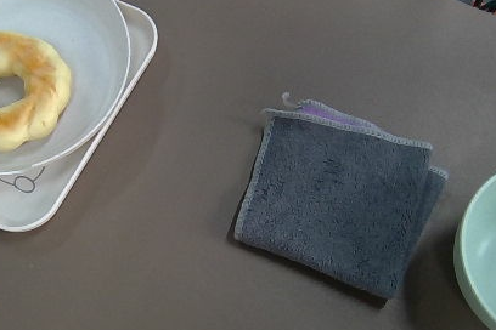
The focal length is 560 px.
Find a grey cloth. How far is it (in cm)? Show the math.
Position in the image: (341, 198)
Opposite edges: (255, 162), (422, 227)
Apparent span = √((422 - 255)² + (227 - 162)²) = 179 px
True span ≈ 13.0 cm
Depth = focal length × true span / apparent span = 560 × 13.0 / 179 = 40.7 cm
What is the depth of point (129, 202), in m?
0.435
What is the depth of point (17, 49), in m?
0.446
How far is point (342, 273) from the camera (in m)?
0.395
